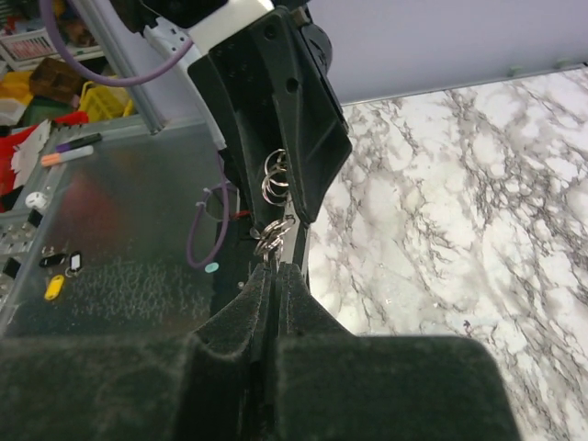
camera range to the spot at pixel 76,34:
207.7 centimeters
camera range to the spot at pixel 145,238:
66.0 centimeters
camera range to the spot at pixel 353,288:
54.2 centimeters
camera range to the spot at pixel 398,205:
61.9 centimeters
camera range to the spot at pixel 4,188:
124.2 centimeters
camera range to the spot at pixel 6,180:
126.9 centimeters
